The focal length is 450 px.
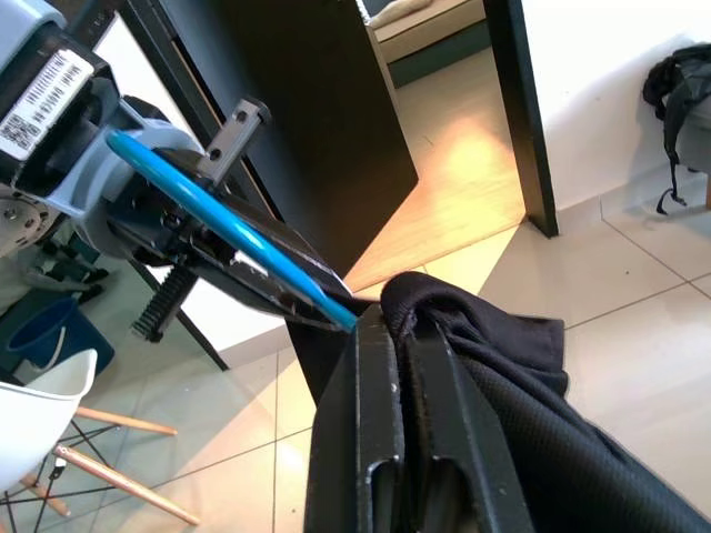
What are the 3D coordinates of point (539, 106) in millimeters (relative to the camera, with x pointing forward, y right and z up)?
(1062, 438, 365)

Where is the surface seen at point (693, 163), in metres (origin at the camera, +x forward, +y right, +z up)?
(1.017, 0.771, 0.218)

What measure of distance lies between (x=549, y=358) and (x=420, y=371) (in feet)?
0.252

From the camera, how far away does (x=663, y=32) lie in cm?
100.0

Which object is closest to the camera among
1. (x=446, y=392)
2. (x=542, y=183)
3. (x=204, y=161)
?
(x=446, y=392)

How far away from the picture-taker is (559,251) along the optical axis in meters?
1.173

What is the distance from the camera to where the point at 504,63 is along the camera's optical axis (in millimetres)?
1086

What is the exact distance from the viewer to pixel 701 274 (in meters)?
0.975

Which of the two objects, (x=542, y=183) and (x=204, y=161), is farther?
(x=542, y=183)

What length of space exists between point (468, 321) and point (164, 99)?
3.216 ft

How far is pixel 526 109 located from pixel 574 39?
171 mm

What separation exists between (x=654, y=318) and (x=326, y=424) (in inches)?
42.83

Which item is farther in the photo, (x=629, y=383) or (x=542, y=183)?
(x=542, y=183)

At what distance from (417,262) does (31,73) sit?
4.132 ft

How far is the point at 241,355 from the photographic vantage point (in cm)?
131.5

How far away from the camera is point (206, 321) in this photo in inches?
48.29

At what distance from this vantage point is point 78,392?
0.845 meters

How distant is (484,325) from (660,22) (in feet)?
3.996

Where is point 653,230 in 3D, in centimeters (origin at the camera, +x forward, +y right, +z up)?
(111.5, 74.7, 7.3)

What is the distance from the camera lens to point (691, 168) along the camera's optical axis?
1.026 metres

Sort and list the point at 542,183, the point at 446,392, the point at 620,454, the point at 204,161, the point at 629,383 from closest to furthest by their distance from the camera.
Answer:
the point at 446,392, the point at 620,454, the point at 204,161, the point at 629,383, the point at 542,183

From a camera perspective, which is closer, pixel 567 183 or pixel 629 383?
pixel 629 383

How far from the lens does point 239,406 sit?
48.29 inches
